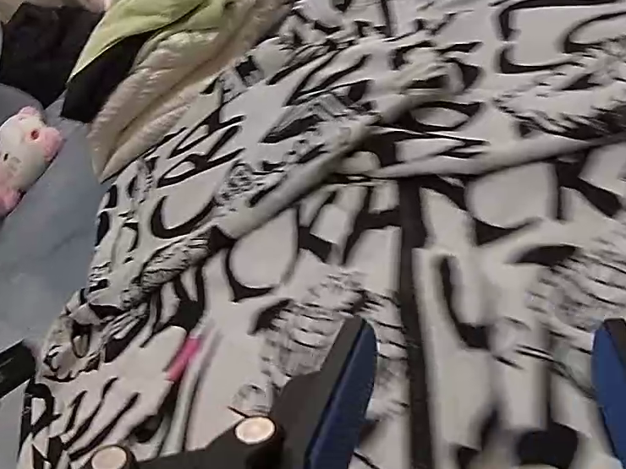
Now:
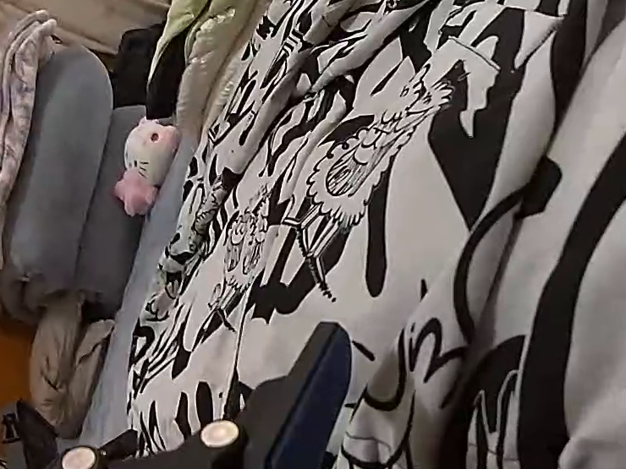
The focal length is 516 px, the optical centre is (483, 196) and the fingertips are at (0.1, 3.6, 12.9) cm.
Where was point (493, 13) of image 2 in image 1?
out of view
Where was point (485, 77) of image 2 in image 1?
out of view
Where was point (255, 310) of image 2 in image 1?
[518, 455]
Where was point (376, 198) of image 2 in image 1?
out of view
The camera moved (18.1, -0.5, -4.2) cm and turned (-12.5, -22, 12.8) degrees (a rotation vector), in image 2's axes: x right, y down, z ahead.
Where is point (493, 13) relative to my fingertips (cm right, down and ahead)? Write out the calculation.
In image 1: out of view, so can't triangulate
Depth by eye ~ 19.0 cm
Right of the camera ~ 0.4 cm
Down from the camera ~ -7.1 cm
Offset = (right, down, depth) - fingertips = (0.4, -7.1, 19.0) - (0.1, 3.6, 12.9) = (0.3, -10.7, 6.1) cm
Is that point where the fingertips would close? no
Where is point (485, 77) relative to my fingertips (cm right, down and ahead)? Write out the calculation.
In image 1: out of view, so can't triangulate
Depth by eye ~ 14.1 cm
Right of the camera = (x - centre x) * depth / focal length = (485 - 483) * 14.1 / 516 = 0.1 cm
Down from the camera = (y - centre y) * depth / focal length = (77 - 196) * 14.1 / 516 = -3.3 cm
Offset = (right, down, depth) - fingertips = (0.1, -3.3, 14.1) - (0.1, 3.6, 12.9) = (0.0, -6.9, 1.2) cm
Is that point where the fingertips would close? no
